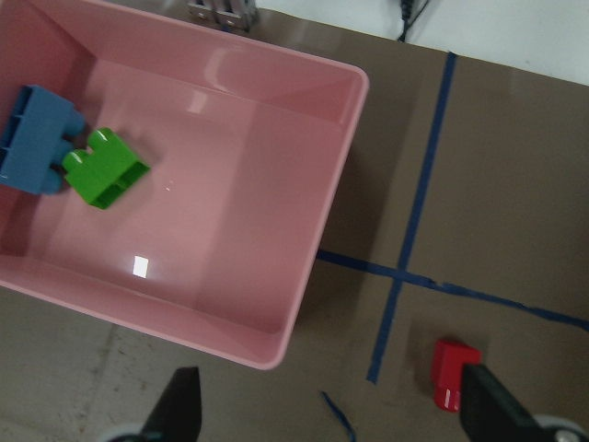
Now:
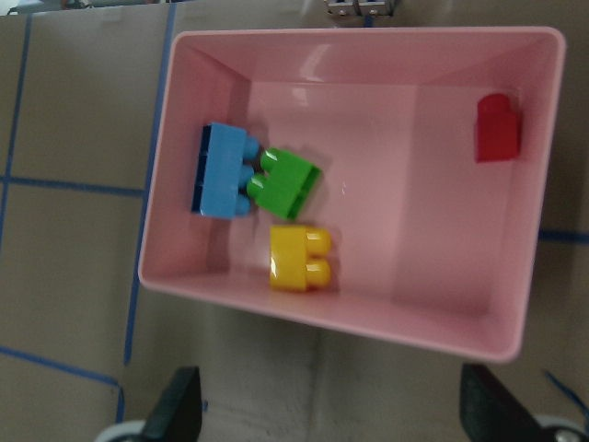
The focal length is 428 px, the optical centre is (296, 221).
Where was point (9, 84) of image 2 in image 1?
out of view
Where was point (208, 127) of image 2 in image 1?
[28, 89]
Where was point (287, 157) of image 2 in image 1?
[115, 142]
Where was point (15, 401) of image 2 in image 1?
out of view
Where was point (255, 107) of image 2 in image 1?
[96, 85]
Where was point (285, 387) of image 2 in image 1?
[62, 389]
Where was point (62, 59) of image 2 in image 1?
out of view
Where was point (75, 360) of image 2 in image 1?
out of view
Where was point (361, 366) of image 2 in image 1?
[149, 372]
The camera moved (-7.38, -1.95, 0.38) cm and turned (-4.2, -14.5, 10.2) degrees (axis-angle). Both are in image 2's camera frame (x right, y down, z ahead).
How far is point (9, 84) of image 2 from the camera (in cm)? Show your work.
Same point in image 1: out of view, so can't triangulate
Depth by eye ≈ 60.4 cm
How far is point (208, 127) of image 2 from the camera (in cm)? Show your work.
Same point in image 1: (28, 89)
Lens distortion: small
With the camera's turn undone = (28, 89) rotated by (4.2, 14.5, -10.2) degrees = (138, 108)
Disparity in x = 138 - 208 = -70 px
Pixels from centre = 138 - 296 = -158 px
Depth = (focal length × move right - pixels from centre × move ahead) / disparity = (428 × (-7.38) - (-158) × 0.38) / (-70) = (-3158.64 - (-60.04)) / (-70) = -3098.6 / (-70) = 44.3 cm
